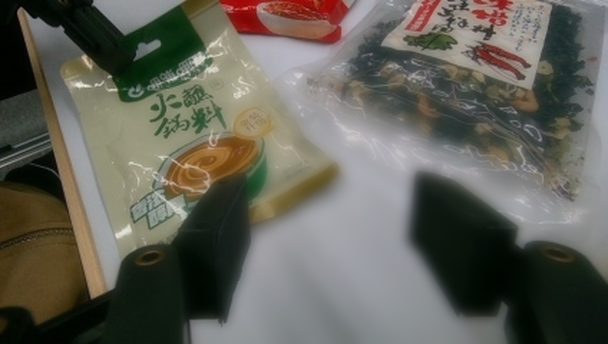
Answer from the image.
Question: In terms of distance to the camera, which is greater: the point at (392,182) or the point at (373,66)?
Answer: The point at (373,66), I'd say.

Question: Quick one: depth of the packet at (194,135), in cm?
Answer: 20.0 cm from the camera.

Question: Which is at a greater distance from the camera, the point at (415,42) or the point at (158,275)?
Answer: It's the point at (415,42).

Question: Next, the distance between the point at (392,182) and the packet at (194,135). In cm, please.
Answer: Approximately 12.7 cm.

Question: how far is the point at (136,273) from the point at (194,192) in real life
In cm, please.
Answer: Estimated: 11.8 cm.

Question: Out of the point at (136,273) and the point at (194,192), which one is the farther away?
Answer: The point at (194,192) is the more distant one.

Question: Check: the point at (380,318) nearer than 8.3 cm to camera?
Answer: No.

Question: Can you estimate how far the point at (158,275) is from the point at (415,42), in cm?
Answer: Best guess: 22.5 cm.

